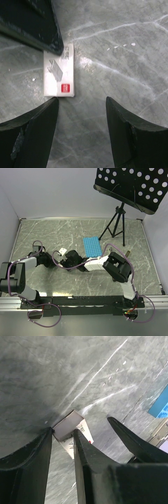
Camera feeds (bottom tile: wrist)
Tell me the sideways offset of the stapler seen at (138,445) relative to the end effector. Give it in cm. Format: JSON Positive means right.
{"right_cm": 8.3}
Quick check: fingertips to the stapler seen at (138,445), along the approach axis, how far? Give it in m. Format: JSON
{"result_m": 0.007}
